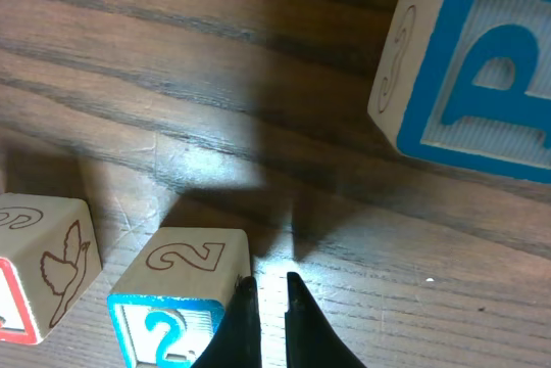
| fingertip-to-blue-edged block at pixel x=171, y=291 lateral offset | Left 0.8 inches. |
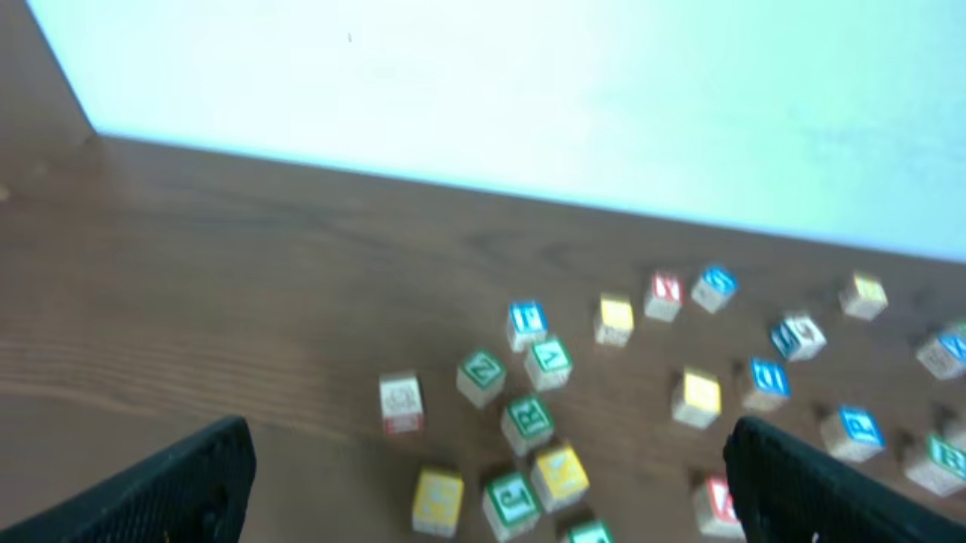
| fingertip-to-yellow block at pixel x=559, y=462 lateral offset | Right 2.1 inches. |
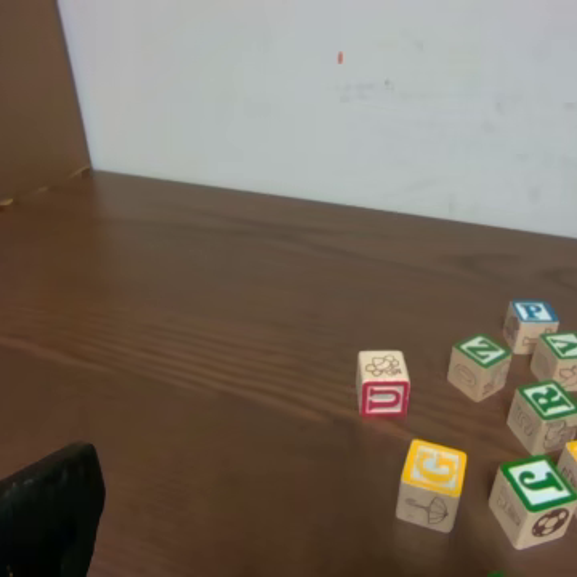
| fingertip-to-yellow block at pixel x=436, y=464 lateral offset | Right 1.8 inches. |
